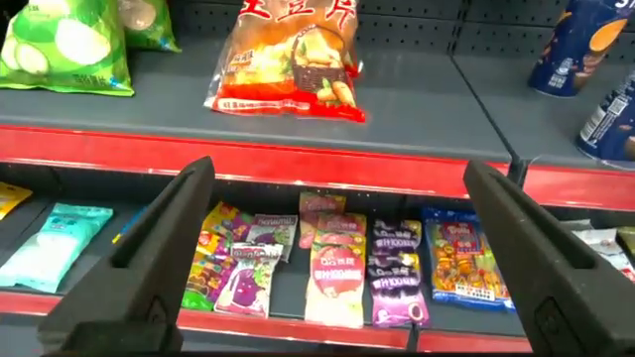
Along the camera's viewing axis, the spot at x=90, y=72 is 38 cm out.
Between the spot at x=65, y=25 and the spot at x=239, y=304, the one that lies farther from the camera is the spot at x=239, y=304.
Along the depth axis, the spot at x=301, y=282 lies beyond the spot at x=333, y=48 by 33 cm.
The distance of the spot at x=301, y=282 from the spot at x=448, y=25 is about 55 cm.
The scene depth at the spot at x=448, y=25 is 53 cm.
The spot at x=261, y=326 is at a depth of 63 cm.
